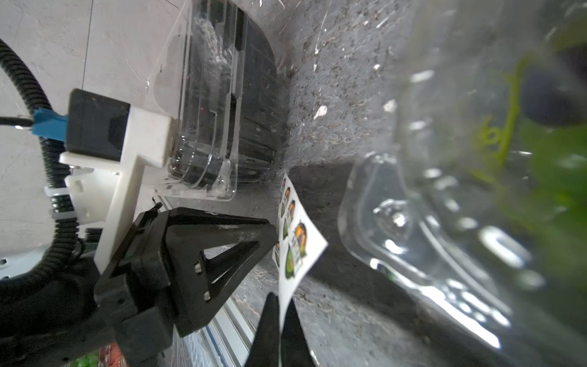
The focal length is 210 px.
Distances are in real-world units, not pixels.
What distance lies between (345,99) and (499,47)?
0.07 m

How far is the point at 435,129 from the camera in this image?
0.11m

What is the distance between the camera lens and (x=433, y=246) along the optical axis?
102mm

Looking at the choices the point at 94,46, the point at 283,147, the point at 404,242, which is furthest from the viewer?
the point at 94,46

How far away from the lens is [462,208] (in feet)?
0.32

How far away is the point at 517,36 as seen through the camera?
3.52 inches

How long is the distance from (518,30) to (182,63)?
17.8 centimetres

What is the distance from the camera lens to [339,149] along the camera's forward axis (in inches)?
5.72

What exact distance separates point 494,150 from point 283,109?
0.15m

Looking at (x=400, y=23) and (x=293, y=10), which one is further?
(x=293, y=10)

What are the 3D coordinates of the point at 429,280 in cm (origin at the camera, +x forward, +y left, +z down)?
(10.2, -6.4, 4.3)

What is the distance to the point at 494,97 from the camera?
92 millimetres

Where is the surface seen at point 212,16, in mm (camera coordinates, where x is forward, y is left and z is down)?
(139, 56, -106)

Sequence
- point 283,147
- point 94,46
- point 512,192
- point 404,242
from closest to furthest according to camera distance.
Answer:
point 512,192, point 404,242, point 283,147, point 94,46

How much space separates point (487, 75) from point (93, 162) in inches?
7.38

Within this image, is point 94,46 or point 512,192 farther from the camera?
point 94,46

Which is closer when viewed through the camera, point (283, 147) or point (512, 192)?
point (512, 192)

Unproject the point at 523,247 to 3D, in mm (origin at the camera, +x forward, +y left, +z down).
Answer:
(82, -85, 22)

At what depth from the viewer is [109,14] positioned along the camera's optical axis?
442 millimetres

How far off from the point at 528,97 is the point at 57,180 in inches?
8.71

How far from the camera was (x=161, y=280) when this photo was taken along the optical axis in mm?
106

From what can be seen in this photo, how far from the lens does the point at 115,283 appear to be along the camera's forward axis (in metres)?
0.09
